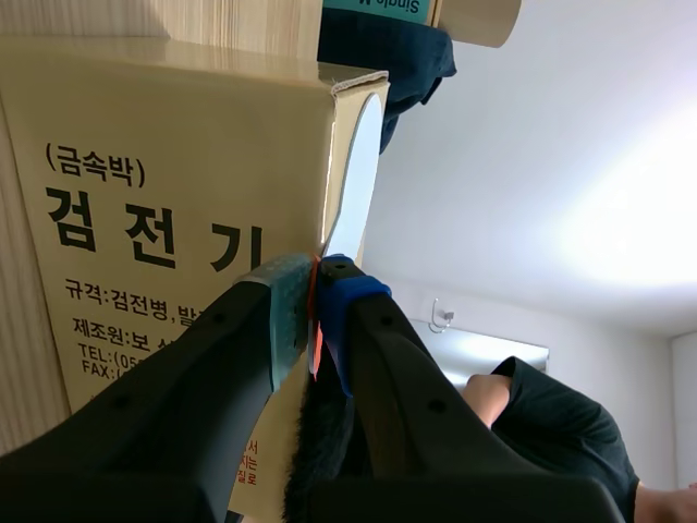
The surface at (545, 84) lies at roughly 111.8 cm from the camera.
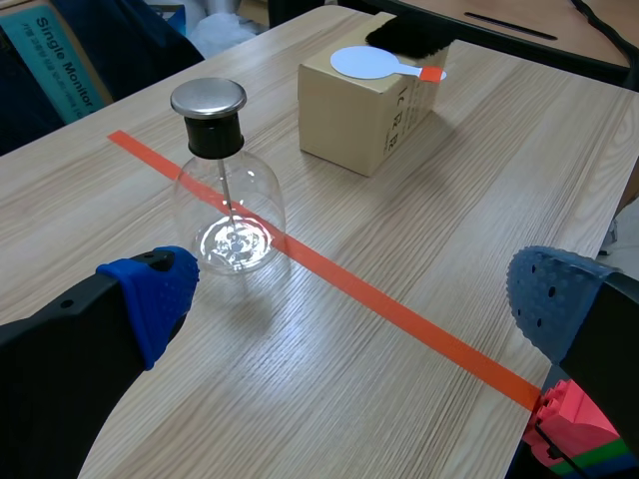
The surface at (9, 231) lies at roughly 37.6 cm from the camera.
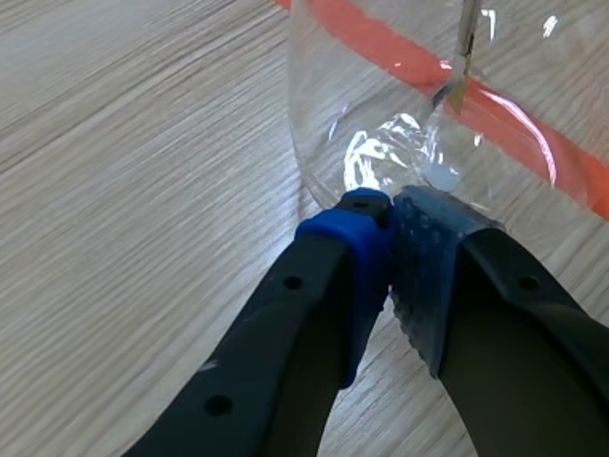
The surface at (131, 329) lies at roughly 17.4 cm from the camera.
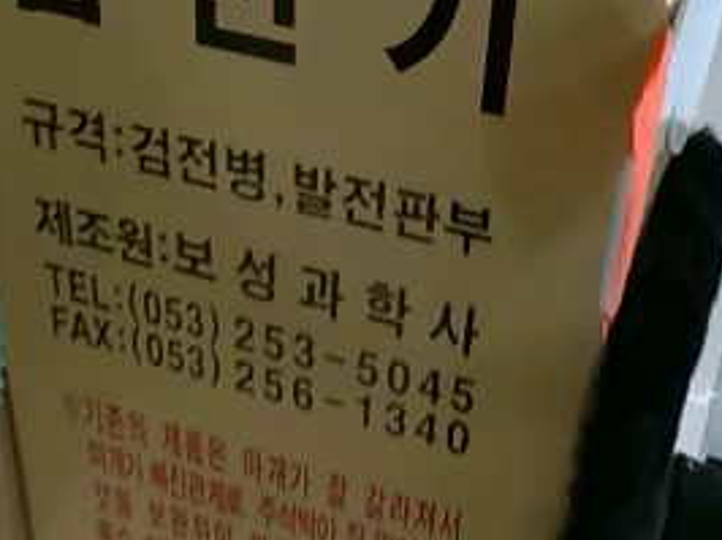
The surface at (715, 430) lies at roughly 248.9 cm from the camera.
